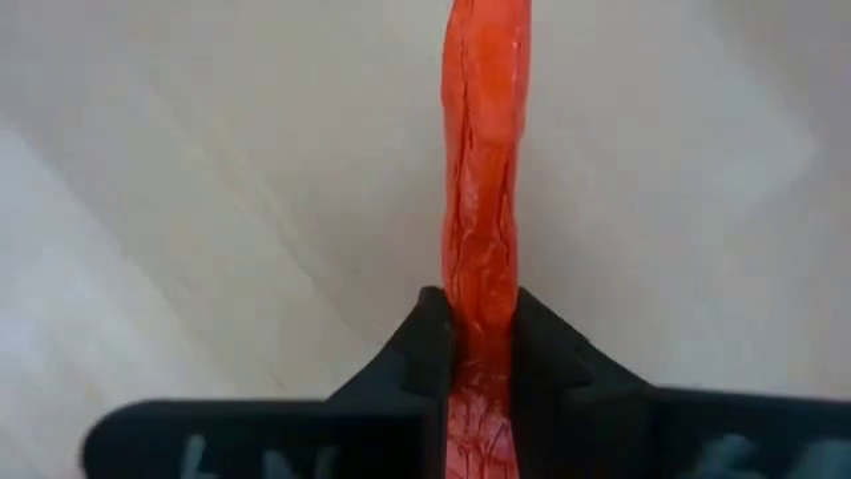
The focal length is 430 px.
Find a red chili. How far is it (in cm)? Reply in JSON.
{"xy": [486, 47], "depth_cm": 8.0}
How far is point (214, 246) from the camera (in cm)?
14.2
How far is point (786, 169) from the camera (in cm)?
11.3
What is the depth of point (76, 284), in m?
0.151
